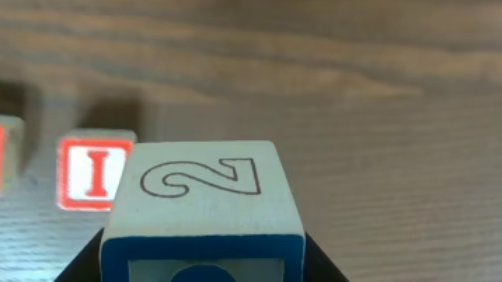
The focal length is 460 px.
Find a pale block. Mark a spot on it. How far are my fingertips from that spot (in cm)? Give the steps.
Where the fingertips would meet: at (193, 250), depth ≈ 9.5 cm
Pale block: at (202, 240), depth ≈ 6.9 cm
Ahead = object depth − fingertip depth = 6.9 − 9.5 = -2.6 cm
Right of the fingertips ≈ 0.2 cm
Down from the fingertips ≈ -1.1 cm
Straight-line distance = √(ahead² + right² + down²) = √((-2.6)² + 0.2² + (-1.1)²) = 2.8 cm
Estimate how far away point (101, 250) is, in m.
0.07
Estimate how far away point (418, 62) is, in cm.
23.3
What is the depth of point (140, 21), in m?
0.22
